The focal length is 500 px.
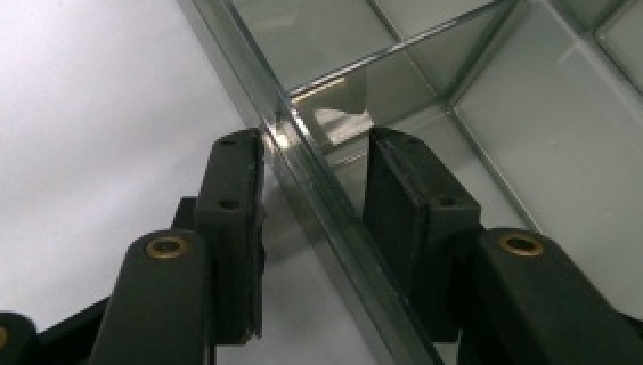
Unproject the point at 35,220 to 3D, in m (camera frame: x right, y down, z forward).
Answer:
(-0.063, 0.008, 0.105)

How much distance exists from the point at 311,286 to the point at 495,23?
63 mm

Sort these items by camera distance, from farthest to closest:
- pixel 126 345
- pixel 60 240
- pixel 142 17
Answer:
pixel 142 17 > pixel 60 240 > pixel 126 345

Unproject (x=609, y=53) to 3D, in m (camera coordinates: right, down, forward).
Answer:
(0.076, -0.034, 0.136)

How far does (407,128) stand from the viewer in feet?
0.400

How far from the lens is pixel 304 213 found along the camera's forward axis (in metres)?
0.108

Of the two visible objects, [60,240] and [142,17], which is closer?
[60,240]

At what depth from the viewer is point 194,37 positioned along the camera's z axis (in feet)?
0.412

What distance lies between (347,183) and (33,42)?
0.286ft

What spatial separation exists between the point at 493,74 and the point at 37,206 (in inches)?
4.28

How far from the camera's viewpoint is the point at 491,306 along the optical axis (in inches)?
2.53

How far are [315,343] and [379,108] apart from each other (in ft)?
0.164

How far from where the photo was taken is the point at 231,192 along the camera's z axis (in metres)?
0.075

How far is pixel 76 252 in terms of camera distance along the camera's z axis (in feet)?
0.340

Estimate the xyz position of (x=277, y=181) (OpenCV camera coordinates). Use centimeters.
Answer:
(-1.0, 0.0, 11.4)

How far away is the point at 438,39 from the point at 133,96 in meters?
0.073

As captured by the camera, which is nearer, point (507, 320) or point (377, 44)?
point (507, 320)

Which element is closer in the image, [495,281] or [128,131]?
[495,281]

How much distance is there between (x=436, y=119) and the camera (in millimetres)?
124

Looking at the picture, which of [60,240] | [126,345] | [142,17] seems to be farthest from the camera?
[142,17]

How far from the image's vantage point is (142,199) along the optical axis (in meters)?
0.109

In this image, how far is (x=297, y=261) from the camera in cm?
10.9

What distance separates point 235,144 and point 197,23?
0.048 meters
